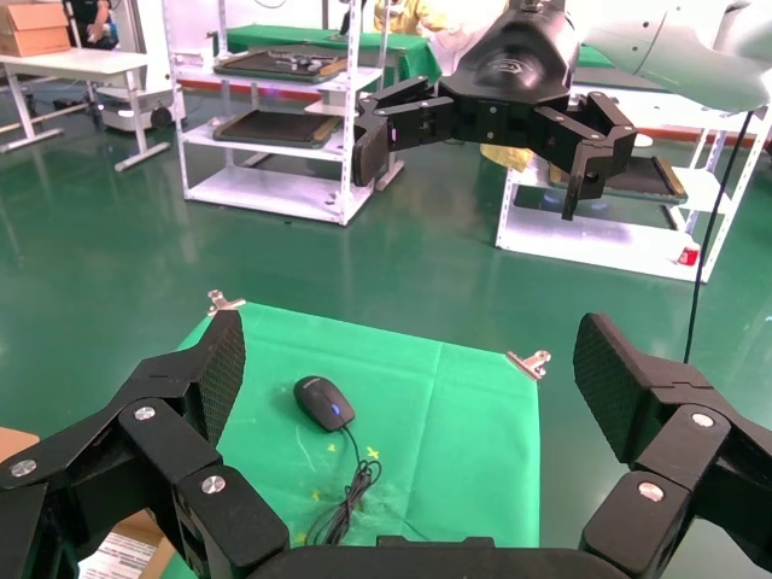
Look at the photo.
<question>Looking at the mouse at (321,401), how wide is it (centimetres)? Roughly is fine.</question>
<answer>around 5 centimetres</answer>
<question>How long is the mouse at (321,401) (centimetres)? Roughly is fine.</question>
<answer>around 9 centimetres</answer>
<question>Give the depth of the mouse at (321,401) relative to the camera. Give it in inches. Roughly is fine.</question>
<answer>around 28 inches</answer>
